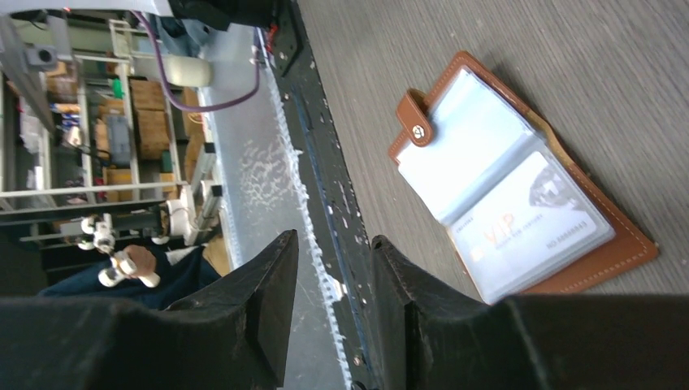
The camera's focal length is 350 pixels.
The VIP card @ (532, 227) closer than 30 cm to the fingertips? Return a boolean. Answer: True
